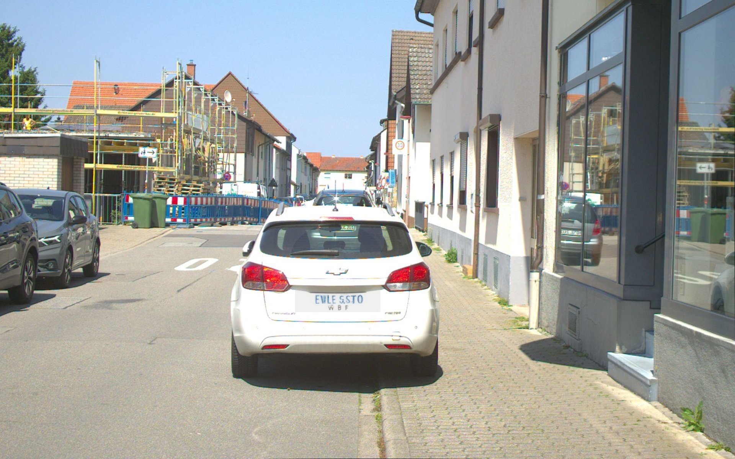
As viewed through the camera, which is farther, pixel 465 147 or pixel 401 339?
pixel 465 147

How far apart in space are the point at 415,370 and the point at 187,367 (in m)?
2.07

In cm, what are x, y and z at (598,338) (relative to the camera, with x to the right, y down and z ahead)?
(221, 107, 1242)

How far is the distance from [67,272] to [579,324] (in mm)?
9451

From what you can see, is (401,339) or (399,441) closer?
(399,441)

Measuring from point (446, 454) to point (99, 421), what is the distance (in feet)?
8.26

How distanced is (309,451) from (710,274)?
323 cm

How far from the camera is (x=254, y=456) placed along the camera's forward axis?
8042mm

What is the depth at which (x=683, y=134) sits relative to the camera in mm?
9343

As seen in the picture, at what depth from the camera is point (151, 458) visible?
25.8ft

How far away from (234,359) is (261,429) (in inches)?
145

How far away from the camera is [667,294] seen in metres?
11.0

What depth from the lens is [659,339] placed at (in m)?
10.9

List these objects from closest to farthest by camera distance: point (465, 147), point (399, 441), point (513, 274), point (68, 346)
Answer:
point (399, 441), point (68, 346), point (513, 274), point (465, 147)

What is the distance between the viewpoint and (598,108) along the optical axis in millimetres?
13025

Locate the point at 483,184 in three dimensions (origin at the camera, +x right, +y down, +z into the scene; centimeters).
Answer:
(230, -78, 2539)

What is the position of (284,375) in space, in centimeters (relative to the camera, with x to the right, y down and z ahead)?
(-72, 133, 1167)

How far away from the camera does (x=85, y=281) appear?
861 inches

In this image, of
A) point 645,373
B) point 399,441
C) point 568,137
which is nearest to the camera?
point 399,441

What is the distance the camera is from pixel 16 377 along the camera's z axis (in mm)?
10943

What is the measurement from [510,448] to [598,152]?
5412 millimetres

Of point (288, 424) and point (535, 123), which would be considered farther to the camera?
point (535, 123)

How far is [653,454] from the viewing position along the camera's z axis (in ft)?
25.7
